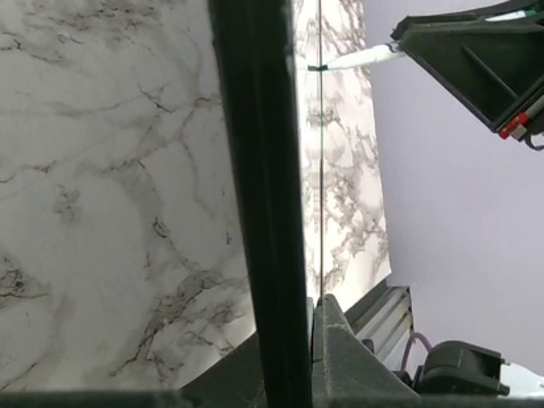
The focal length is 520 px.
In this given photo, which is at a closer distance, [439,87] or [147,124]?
[147,124]

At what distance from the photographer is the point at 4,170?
0.693ft

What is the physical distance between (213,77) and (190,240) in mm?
113

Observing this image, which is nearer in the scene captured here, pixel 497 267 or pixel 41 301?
pixel 41 301

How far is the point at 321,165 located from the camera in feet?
1.687

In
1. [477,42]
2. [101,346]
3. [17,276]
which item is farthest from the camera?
[477,42]

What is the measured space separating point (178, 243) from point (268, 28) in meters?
0.265

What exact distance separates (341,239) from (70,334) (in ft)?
1.173

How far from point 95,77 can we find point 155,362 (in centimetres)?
14.5

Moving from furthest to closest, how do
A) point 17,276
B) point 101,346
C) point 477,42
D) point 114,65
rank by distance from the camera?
1. point 477,42
2. point 114,65
3. point 101,346
4. point 17,276

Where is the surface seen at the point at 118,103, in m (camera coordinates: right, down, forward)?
(-0.076, -0.049, 0.271)

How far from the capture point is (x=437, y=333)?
2.475ft

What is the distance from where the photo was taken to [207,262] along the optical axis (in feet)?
1.068

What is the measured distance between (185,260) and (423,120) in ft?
1.696

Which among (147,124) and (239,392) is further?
(147,124)

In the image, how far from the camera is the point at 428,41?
0.298 m

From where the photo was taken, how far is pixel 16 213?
213 mm

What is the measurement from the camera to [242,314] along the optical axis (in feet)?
1.163

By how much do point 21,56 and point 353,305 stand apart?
1.433 ft

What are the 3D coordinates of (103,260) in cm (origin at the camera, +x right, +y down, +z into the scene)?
(-7.8, 2.7, 25.0)

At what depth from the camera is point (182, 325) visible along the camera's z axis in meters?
0.296

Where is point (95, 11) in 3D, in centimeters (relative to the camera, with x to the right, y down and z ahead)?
(-8.4, -9.2, 26.4)

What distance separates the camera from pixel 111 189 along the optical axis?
0.260 metres
